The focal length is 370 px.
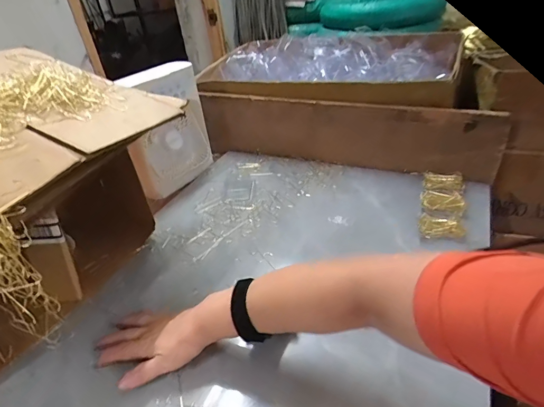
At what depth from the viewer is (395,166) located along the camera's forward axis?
2.981 ft

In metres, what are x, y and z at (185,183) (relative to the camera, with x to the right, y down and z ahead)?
(-0.209, -0.049, 0.893)

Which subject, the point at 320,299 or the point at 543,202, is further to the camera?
the point at 543,202

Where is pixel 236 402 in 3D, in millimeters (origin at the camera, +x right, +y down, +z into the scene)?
(-40, 226, 417)

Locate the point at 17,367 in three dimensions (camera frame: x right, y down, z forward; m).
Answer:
(-0.339, 0.218, 0.489)

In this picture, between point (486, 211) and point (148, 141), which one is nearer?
point (486, 211)

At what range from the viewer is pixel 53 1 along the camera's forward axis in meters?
0.928

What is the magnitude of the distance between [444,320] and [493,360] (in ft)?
0.117

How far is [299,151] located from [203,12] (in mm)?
1076

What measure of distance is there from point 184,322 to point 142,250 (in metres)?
0.260

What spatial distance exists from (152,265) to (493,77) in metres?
0.727

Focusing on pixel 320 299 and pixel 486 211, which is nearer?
pixel 320 299

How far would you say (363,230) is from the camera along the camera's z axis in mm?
648

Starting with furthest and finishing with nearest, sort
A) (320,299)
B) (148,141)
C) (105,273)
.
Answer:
(148,141) > (105,273) > (320,299)

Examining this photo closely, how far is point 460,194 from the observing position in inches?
27.05

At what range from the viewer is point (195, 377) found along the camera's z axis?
0.447 metres

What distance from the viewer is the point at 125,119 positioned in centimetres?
49.3

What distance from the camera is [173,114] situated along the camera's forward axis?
0.527 metres

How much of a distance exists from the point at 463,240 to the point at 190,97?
2.088 ft

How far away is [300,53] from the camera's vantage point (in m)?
1.040

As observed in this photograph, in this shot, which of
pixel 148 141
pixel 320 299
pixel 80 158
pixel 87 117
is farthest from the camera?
pixel 148 141

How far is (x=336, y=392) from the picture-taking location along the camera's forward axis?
430 millimetres

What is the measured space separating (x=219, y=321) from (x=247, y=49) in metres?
0.918
